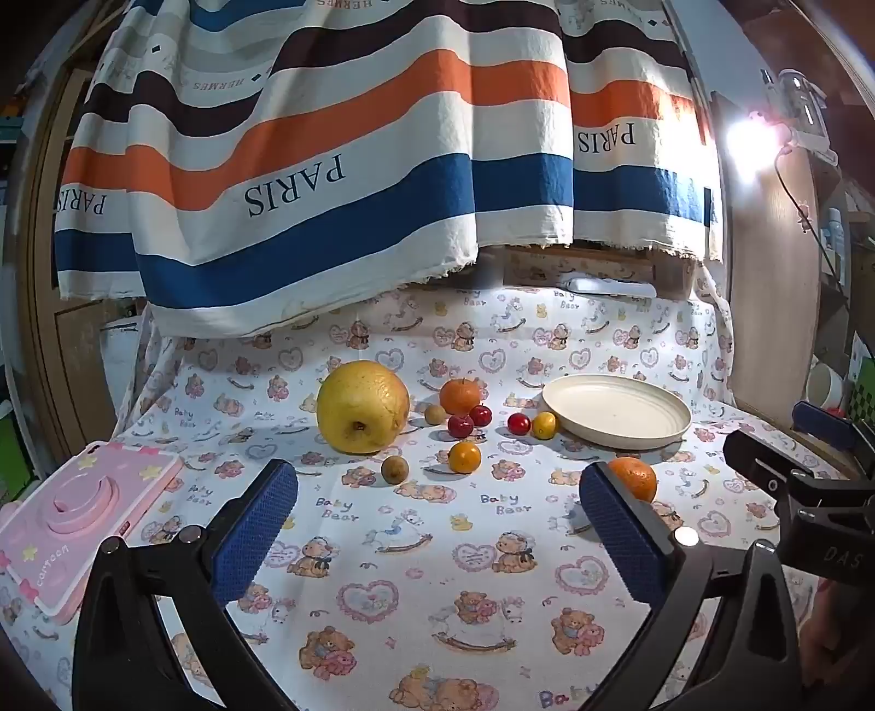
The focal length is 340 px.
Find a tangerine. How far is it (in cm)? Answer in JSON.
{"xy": [634, 477], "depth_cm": 20.6}
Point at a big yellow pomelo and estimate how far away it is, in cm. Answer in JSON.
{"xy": [361, 406], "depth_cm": 28.3}
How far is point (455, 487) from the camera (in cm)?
27.0
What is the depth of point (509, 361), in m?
0.441
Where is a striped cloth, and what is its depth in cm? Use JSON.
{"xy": [339, 163], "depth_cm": 31.7}
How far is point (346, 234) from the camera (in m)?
0.332
